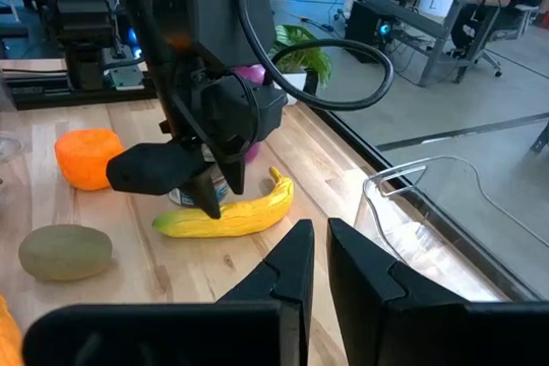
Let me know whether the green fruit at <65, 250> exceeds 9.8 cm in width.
no
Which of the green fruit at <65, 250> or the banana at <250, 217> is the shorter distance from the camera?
the green fruit
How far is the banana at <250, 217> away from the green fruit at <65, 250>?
6.9 in
